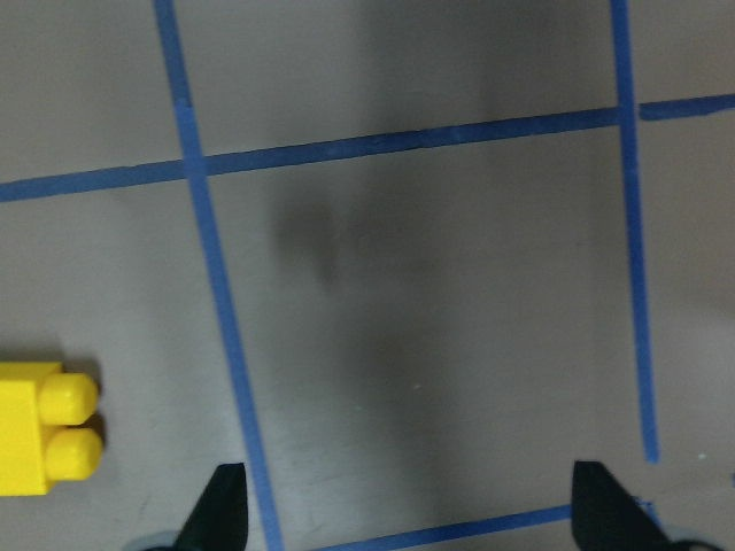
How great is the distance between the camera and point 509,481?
0.323 meters

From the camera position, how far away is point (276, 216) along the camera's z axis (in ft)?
0.925

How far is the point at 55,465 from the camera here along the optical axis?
0.900ft

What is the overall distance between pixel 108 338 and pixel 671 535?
1.194 ft

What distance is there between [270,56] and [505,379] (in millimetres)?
219

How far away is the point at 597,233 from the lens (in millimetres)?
299

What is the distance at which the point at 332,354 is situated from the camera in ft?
0.980

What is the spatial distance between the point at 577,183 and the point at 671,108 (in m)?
0.065

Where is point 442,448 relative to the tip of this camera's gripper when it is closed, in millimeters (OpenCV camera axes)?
(30, 45, 155)

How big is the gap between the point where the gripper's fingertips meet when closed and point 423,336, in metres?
0.144

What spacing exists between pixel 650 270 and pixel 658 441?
0.356 feet

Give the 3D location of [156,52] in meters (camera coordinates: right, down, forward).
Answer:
(-0.107, -0.111, 0.263)

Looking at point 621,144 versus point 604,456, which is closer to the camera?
point 621,144

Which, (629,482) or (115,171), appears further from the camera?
(629,482)

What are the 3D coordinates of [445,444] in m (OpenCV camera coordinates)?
(0.043, 0.101, 0.315)

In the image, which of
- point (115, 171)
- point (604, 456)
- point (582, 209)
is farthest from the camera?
point (604, 456)

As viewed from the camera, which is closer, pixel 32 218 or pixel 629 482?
pixel 32 218

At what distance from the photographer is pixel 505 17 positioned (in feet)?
0.899

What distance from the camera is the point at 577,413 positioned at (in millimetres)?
318

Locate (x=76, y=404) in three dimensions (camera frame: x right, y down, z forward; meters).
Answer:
(-0.152, 0.067, 0.272)

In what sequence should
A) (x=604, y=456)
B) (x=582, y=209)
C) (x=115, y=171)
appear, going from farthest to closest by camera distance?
(x=604, y=456) → (x=582, y=209) → (x=115, y=171)

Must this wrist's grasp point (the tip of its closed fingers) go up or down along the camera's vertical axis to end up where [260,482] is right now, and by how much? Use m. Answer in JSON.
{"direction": "down", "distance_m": 0.063}

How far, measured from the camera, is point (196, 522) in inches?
4.49

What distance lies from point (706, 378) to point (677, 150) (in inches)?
5.46

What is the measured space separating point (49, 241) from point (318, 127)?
0.151 metres

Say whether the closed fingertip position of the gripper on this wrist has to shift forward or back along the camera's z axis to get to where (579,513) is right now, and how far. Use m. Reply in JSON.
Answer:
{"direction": "back", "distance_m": 0.021}

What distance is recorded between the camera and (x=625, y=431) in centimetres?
32.3
